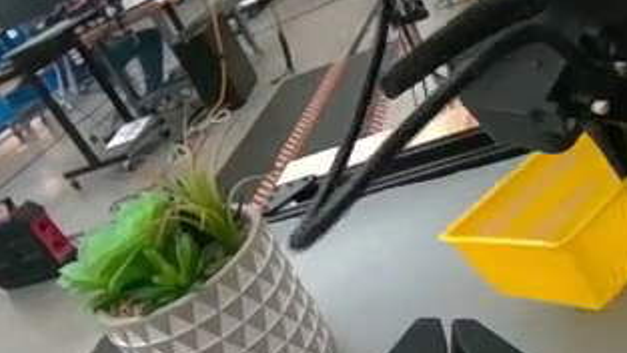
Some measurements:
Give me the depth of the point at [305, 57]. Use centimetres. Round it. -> Approximately 434 centimetres
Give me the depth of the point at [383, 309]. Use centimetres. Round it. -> Approximately 50 centimetres
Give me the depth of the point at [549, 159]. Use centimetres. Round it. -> Approximately 42 centimetres
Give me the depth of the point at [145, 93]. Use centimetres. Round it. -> Approximately 469 centimetres
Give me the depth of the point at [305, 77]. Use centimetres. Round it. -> Approximately 413 centimetres
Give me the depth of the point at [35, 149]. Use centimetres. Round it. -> Approximately 549 centimetres
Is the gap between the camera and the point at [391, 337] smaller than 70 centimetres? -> Yes
